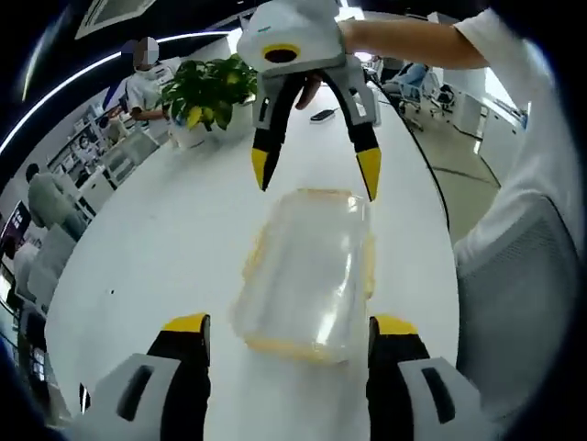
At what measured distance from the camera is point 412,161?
34.5 centimetres

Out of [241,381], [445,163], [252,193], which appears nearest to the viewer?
[241,381]

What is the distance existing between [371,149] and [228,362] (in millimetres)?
263

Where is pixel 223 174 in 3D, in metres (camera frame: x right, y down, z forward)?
(-0.164, -0.127, 0.436)

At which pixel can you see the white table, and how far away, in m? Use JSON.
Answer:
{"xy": [174, 239], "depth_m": 0.325}

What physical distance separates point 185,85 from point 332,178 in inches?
19.59

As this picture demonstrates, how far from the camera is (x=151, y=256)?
0.309 metres

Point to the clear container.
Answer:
(307,271)

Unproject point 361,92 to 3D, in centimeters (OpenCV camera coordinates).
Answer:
(5.5, -10.5, 11.7)

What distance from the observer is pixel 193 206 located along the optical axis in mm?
379

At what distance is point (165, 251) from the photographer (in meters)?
0.310

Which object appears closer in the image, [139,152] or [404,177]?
[404,177]

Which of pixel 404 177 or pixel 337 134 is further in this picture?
pixel 337 134

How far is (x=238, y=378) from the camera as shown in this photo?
0.163m

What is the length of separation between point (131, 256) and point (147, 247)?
57mm

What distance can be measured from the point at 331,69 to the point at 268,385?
30.6cm

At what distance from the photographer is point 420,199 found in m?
0.276

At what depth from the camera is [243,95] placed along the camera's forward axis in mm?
466

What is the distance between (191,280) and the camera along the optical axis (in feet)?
0.852
